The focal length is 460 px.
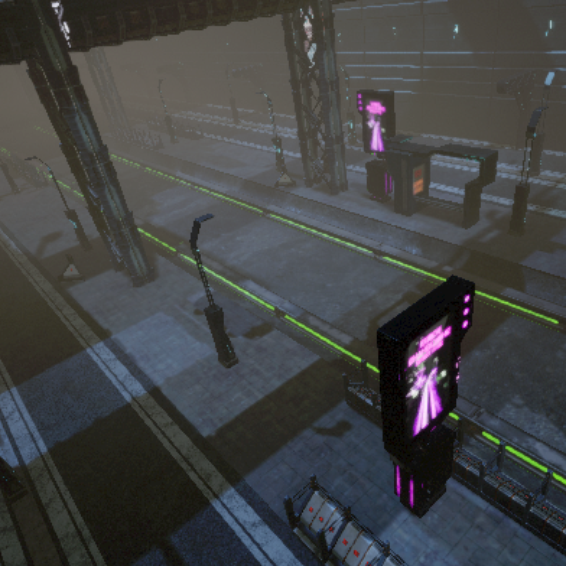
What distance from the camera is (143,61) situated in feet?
241

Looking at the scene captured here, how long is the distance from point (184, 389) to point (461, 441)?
31.5 ft

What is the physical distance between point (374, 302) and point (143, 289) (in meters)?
11.4

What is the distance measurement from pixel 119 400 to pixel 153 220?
65.3 ft

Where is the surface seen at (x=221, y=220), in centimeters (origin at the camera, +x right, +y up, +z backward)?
(-402, 416, -3243)

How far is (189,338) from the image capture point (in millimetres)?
19276

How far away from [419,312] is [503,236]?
16530mm

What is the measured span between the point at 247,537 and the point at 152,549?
247 cm

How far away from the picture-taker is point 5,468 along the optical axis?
43.4 ft

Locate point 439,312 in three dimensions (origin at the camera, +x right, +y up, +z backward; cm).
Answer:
(289, -56, -823)

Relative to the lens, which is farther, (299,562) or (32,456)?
(32,456)

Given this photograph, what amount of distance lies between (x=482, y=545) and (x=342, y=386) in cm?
646

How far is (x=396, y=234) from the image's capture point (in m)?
25.0

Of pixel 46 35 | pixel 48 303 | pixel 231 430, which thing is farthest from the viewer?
pixel 48 303

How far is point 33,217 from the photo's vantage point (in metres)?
35.5

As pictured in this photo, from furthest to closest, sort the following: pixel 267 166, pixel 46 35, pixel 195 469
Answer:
pixel 267 166
pixel 46 35
pixel 195 469

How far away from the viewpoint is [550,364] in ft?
52.3

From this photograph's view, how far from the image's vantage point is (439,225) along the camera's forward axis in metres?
24.2

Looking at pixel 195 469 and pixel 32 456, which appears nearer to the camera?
pixel 195 469

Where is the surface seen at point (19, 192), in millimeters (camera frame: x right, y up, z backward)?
(-21794, 7329, -41270)

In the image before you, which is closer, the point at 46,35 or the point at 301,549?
the point at 301,549

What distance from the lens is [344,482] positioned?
1220cm

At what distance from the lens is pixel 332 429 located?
45.5 ft
